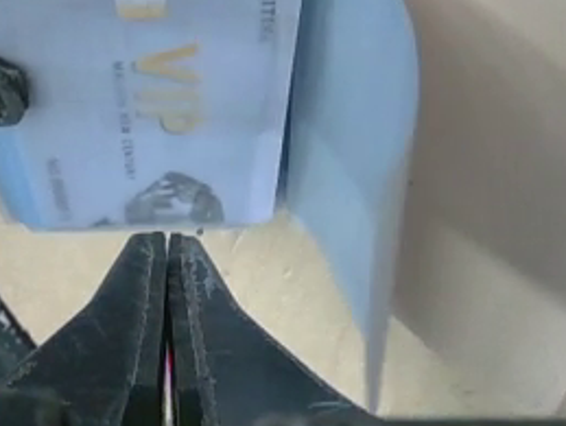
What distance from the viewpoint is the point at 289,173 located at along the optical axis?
0.631 ft

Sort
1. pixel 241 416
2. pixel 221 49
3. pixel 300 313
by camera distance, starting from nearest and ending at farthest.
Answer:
pixel 241 416
pixel 221 49
pixel 300 313

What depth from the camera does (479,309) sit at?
0.179 metres

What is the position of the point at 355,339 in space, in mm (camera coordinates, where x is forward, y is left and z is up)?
(215, -17, -30)

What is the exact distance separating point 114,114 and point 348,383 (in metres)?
0.097

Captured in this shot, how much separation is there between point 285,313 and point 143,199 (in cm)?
6.0

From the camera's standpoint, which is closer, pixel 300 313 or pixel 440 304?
pixel 440 304

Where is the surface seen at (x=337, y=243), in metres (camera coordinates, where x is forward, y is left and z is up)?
(0.187, -0.011, -0.006)

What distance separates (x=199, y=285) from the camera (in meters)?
0.114

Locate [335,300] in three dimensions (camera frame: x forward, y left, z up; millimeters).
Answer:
(214, -12, -21)

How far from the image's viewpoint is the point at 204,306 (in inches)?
4.19

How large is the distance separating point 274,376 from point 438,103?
3.12 inches

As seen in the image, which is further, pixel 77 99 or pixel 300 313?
pixel 300 313

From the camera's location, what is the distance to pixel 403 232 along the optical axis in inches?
7.10

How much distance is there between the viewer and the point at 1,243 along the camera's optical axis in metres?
0.313

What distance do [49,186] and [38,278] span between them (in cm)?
13.4

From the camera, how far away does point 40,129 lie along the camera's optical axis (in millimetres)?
164

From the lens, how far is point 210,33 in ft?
0.483

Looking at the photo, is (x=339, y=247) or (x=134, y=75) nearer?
(x=134, y=75)

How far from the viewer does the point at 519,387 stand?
18.5 centimetres

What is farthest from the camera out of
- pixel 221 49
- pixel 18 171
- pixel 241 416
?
pixel 18 171

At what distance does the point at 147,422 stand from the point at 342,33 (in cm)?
9.1

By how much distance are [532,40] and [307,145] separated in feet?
0.186
